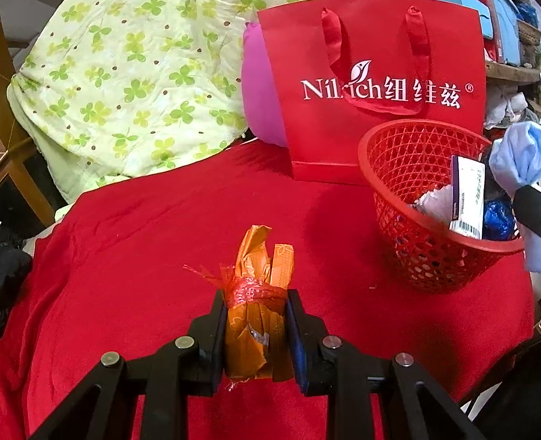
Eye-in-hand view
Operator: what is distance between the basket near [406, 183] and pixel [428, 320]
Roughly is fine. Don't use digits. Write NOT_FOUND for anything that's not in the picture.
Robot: twenty-one centimetres
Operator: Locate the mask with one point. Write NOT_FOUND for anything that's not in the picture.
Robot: NOT_FOUND
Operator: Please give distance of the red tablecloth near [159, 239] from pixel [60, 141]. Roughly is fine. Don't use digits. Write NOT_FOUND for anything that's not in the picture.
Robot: seventy centimetres
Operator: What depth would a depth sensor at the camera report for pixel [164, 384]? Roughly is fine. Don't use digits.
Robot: five centimetres
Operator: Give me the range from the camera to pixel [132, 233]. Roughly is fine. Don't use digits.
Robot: fifty-three centimetres
